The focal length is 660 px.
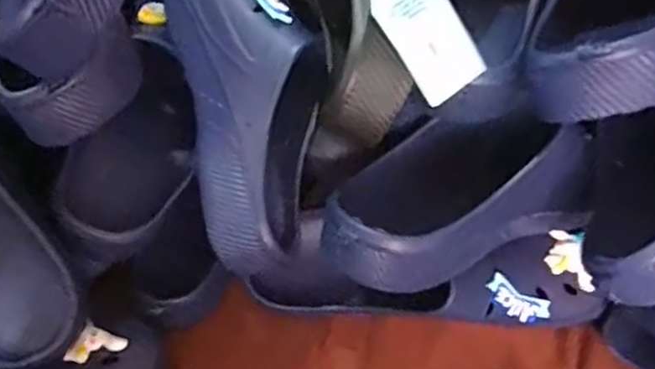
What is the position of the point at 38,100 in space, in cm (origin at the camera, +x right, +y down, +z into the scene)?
(-16.6, -4.8, 37.6)

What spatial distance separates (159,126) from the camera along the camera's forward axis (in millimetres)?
524

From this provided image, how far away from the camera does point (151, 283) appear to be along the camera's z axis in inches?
20.44

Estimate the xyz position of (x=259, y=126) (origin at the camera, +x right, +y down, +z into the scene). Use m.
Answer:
(-0.046, -0.038, 0.448)

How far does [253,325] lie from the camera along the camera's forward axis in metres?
0.55

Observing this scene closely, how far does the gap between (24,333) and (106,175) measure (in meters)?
0.12

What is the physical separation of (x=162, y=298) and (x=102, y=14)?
9.54 inches

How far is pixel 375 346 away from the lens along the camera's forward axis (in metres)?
0.57

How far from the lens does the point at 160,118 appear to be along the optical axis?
0.53m

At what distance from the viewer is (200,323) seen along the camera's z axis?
527 millimetres

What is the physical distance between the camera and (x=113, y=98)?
392mm

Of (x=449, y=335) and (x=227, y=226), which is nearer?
(x=227, y=226)

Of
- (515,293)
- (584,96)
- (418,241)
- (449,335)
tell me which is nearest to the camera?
(584,96)

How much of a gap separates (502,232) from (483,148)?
0.217ft

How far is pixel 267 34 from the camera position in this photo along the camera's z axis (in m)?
0.44

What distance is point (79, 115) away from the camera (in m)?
0.39

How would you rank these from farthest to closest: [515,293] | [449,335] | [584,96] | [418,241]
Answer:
[449,335]
[515,293]
[418,241]
[584,96]

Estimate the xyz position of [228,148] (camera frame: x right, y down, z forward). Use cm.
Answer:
(-6.8, -2.3, 45.3)

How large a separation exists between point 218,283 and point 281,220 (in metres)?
0.09

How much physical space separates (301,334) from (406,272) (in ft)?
0.50

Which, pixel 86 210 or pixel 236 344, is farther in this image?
pixel 236 344

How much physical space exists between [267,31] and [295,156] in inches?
3.93
